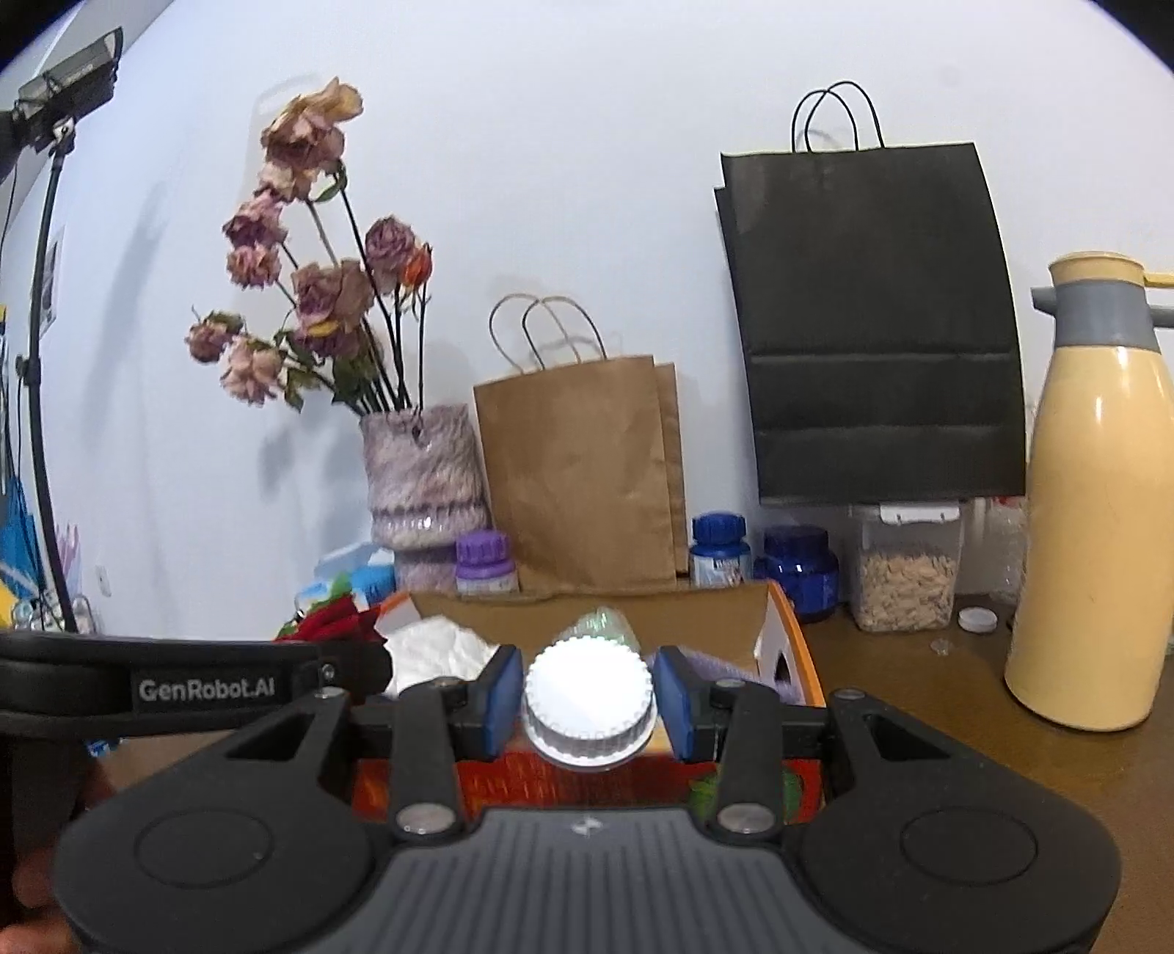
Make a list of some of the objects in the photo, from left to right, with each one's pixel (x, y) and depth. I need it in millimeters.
dried pink flower: [207, 340], 520 mm
dried pink flower: [252, 373], 462 mm
dried pink flower: [257, 265], 479 mm
dried pink flower: [257, 221], 382 mm
dried pink flower: [287, 184], 414 mm
dried pink flower: [305, 137], 295 mm
dried pink flower: [342, 294], 430 mm
dried pink flower: [390, 243], 414 mm
flower vase: [426, 489], 539 mm
purple lidded bottle: [485, 564], 531 mm
brown paper bag: [574, 454], 529 mm
brown paper bag: [665, 373], 531 mm
blue lidded bottle: [720, 556], 517 mm
cardboard box: [752, 627], 426 mm
dark blue jar: [800, 559], 493 mm
black paper bag: [874, 303], 385 mm
clear plastic food container: [905, 558], 426 mm

